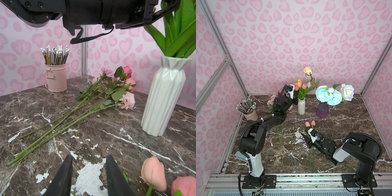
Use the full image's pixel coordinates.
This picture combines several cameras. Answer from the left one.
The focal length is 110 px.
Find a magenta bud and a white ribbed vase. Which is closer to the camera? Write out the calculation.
Magenta bud: pixel (127, 71), depth ≈ 48.4 cm
White ribbed vase: pixel (165, 94), depth ≈ 23.7 cm
Compare the depths: 23.7 < 48.4
Answer: white ribbed vase
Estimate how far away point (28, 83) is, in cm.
59.7
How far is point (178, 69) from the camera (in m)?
0.220
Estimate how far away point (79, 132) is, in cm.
29.5
